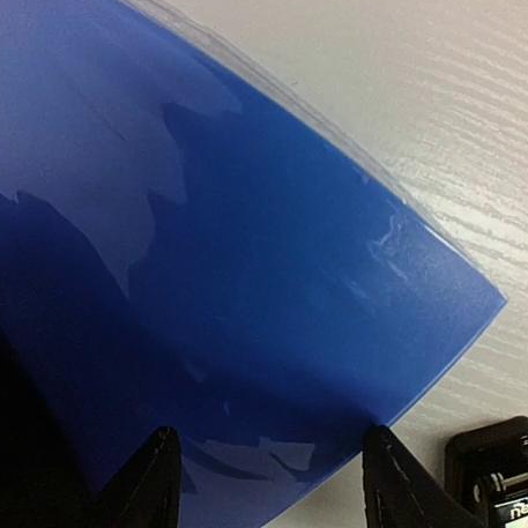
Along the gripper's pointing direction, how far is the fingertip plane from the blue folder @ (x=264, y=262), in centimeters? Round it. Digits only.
3
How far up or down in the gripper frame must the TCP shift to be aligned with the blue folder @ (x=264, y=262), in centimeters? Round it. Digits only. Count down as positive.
-4
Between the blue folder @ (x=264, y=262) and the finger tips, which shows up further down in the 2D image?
the finger tips
